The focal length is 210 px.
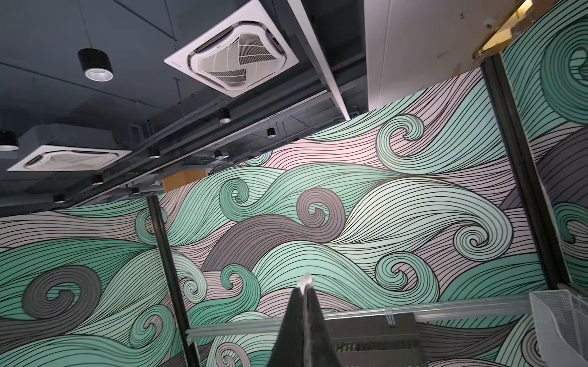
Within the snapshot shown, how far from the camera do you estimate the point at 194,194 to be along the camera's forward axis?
0.832 m

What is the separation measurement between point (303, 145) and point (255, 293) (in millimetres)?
541

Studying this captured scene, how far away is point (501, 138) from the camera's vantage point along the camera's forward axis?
527 millimetres

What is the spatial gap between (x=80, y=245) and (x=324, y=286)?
32.57 inches

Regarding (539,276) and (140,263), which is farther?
(140,263)

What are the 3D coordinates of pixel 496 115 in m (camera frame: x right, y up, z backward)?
(0.499, 0.157, -0.522)

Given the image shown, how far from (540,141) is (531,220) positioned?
179 millimetres

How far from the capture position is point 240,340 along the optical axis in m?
0.803

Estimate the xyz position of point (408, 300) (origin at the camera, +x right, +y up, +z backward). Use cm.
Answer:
(32.6, -33.4, -61.7)

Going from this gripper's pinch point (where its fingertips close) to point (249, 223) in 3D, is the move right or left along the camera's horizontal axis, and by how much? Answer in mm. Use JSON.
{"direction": "left", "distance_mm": 185}

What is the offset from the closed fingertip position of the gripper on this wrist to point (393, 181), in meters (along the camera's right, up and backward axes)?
(0.278, 0.051, -0.517)

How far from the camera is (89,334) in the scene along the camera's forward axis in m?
0.663

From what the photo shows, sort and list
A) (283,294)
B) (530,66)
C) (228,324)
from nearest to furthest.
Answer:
(530,66) < (283,294) < (228,324)

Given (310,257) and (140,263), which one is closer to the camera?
(310,257)

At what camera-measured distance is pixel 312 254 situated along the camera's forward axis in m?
0.700

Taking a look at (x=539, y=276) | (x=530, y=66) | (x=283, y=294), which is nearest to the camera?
(x=530, y=66)

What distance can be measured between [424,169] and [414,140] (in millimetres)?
83

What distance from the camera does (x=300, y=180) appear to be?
2.289ft

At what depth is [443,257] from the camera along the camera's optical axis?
0.583m

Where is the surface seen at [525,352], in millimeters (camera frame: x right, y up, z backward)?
(594, -421, -540)

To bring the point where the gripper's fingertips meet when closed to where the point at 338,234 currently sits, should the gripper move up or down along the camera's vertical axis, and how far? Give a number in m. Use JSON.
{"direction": "down", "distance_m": 0.110}

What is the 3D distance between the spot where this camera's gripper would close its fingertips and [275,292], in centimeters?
73.7

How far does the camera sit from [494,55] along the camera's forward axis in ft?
1.639

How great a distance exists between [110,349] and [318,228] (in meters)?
0.803

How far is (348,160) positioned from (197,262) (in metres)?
0.712

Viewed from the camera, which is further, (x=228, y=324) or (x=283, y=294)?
(x=228, y=324)

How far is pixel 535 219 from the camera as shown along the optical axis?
19.62 inches
